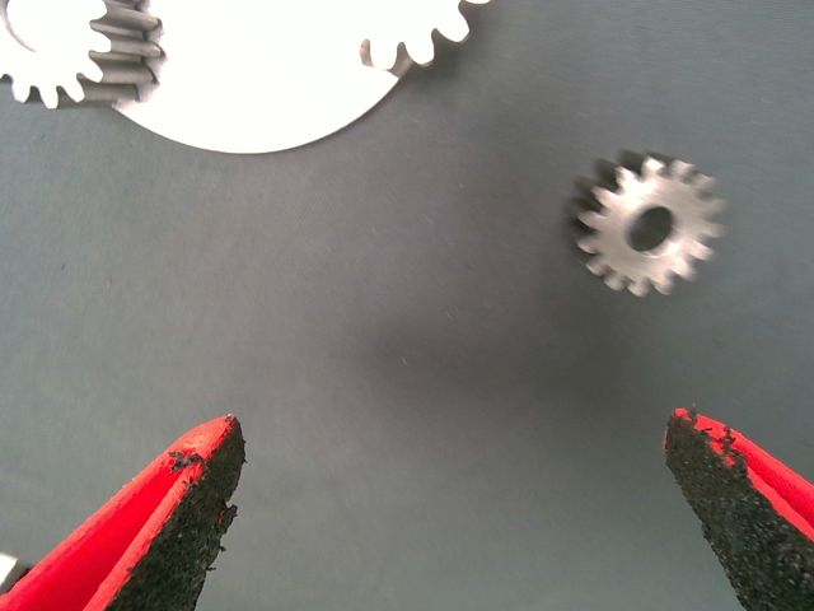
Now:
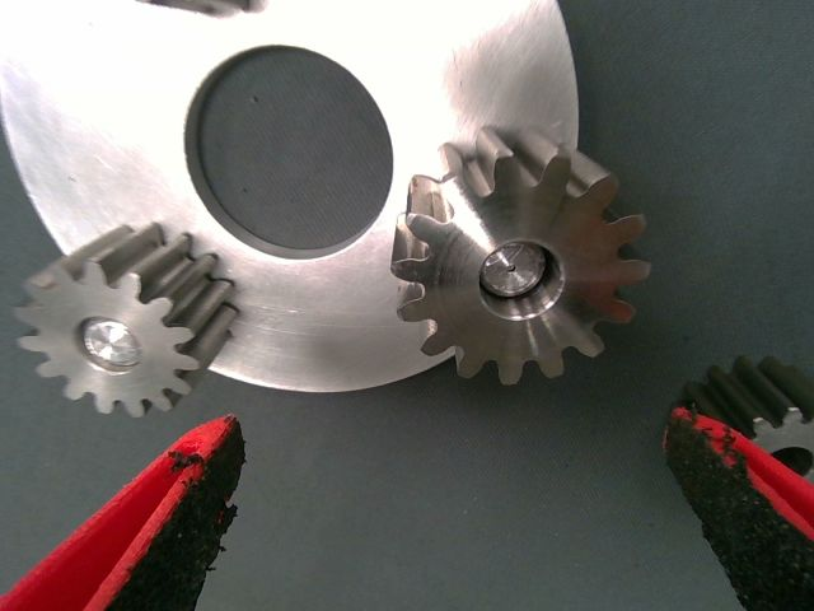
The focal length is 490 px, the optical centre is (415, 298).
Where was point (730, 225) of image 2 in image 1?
[607, 0]
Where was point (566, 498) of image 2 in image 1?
[470, 307]
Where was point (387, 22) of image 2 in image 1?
out of view
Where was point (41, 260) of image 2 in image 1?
out of view
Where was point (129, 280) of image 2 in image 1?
out of view
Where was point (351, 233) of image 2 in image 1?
out of view
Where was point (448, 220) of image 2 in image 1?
out of view
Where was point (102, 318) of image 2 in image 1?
out of view
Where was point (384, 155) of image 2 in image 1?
out of view
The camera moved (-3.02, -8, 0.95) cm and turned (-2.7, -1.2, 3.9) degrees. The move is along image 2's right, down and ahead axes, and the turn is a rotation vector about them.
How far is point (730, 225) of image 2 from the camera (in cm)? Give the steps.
Same point in image 1: (607, 0)
Lens distortion: small
With the camera's turn undone = (607, 0) rotated by (2.7, 1.2, -3.9) degrees = (603, -49)
Shift in y = -49 - 225 = -274 px
Pixels from centre = -49 - 298 = -347 px
Depth = (focal length · move down - pixels from centre · move ahead) / shift = (490 · (-8) - (-347) · 0.95) / (-274) = (-3920 - (-329.65)) / (-274) = -3590.35 / (-274) = 13.1 cm
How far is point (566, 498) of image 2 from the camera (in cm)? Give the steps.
Same point in image 1: (470, 307)
Lens distortion: small
With the camera's turn undone = (470, 307) rotated by (2.7, 1.2, -3.9) degrees = (480, 280)
Shift in y = 280 - 498 = -218 px
Pixels from centre = 280 - 298 = -18 px
Depth = (focal length · move down - pixels from centre · move ahead) / shift = (490 · (-8) - (-18) · 0.95) / (-218) = (-3920 - (-17.1)) / (-218) = -3902.9 / (-218) = 17.9 cm
